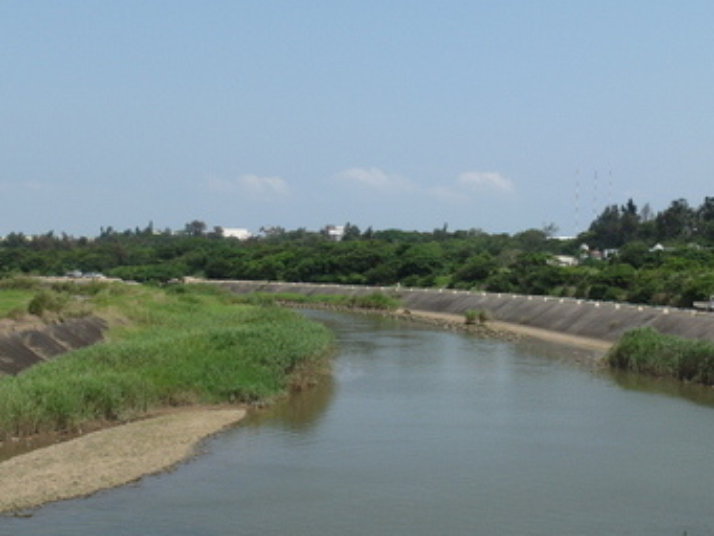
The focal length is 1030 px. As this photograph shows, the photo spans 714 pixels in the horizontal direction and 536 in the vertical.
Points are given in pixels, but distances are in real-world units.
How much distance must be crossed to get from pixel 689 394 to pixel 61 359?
30905 millimetres

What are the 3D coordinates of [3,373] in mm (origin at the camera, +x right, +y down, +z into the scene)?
(-15945, 4850, 48405)

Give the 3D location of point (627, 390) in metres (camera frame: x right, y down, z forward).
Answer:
(14.22, 6.45, 52.69)

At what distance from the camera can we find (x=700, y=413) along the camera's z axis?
44.4 metres

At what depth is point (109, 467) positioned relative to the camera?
3169 centimetres

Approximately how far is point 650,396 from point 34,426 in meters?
29.1

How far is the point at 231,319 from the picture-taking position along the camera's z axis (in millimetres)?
75501

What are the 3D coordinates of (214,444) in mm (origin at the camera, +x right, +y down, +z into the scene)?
(-4936, 6216, 36434)

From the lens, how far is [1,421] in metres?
36.2

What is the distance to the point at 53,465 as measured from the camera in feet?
104

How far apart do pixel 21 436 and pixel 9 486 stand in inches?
319

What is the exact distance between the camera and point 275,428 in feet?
133

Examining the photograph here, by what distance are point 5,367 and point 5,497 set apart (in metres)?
22.8

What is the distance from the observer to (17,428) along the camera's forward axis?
36.6 meters

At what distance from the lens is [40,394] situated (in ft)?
124

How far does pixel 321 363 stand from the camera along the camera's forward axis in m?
56.7

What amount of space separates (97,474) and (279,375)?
19.1 metres

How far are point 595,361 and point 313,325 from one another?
19.3 meters
